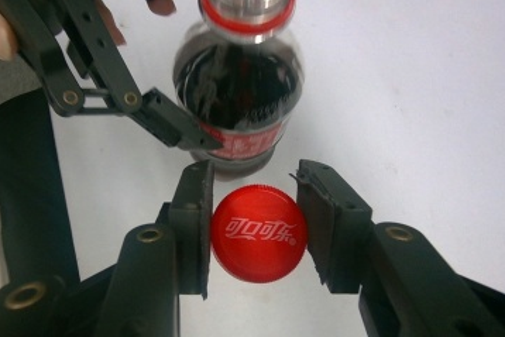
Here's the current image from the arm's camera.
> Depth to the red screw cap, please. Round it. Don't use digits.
eight centimetres
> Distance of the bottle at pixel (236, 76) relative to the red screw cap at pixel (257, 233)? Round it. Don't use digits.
seven centimetres
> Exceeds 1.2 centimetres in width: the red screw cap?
yes
